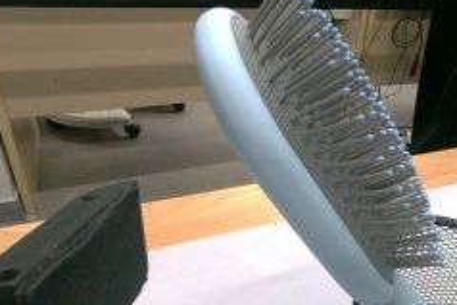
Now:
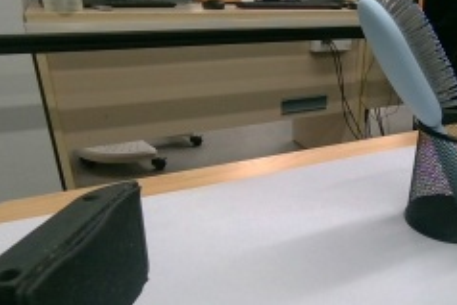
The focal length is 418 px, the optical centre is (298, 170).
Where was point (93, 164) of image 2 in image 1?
[60, 126]
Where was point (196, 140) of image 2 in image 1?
[179, 106]
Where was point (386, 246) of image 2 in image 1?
out of view
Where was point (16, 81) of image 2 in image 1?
out of view
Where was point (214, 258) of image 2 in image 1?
out of view
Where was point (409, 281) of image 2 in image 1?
out of view
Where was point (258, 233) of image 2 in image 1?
out of view
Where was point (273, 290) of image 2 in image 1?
out of view
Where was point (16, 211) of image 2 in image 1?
out of view
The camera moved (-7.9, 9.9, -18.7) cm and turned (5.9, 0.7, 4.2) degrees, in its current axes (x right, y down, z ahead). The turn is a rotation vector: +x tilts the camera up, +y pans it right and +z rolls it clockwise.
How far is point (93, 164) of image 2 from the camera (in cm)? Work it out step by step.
Match in image 1: (60, 126)
Lens distortion: small
With the camera's turn undone = (60, 126) rotated by (-5.9, -0.7, -4.2) degrees = (53, 187)
Parallax in x = 53 - 93 = -40 px
Pixels from centre = 53 - 298 = -245 px
Depth = (focal length × move right - pixels from centre × move ahead) / parallax = (418 × (-7.9) - (-245) × (-18.7)) / (-40) = (-3302.2 - 4581.5) / (-40) = -7883.7 / (-40) = 197.1 cm
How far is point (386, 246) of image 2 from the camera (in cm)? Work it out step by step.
Match in image 1: out of view, so can't triangulate
Depth ≈ 36.3 cm
